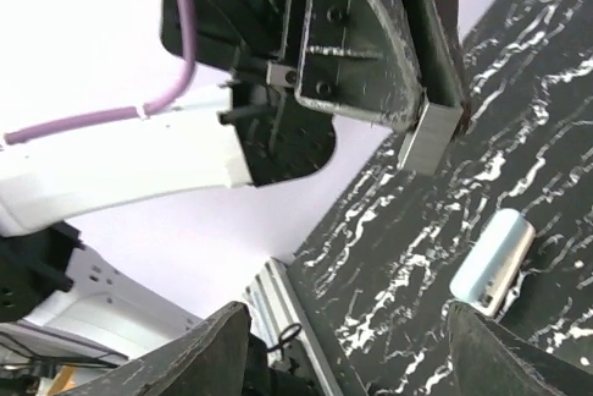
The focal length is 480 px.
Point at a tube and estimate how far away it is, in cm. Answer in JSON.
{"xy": [491, 263], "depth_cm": 45.6}
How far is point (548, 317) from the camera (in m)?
0.435
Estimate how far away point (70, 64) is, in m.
0.609
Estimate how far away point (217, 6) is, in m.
0.260
